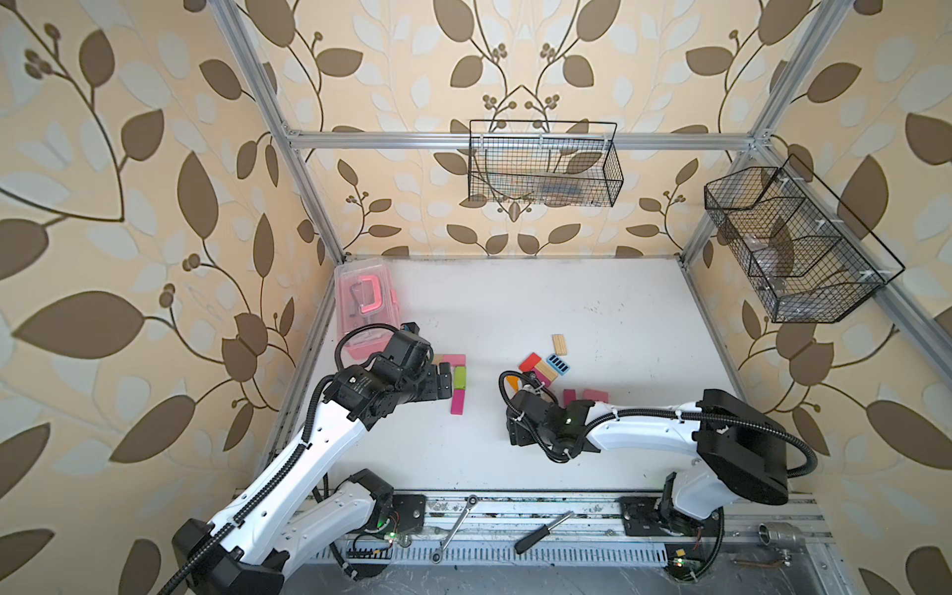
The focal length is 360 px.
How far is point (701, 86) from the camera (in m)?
0.848
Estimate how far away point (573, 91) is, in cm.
85.2
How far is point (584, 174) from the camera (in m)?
0.943
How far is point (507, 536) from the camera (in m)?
0.734
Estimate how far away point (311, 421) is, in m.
0.463
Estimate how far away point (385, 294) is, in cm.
97.9
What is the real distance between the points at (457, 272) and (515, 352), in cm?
36.8
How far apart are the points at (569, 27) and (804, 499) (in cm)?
111.9
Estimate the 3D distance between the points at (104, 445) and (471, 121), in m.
0.887
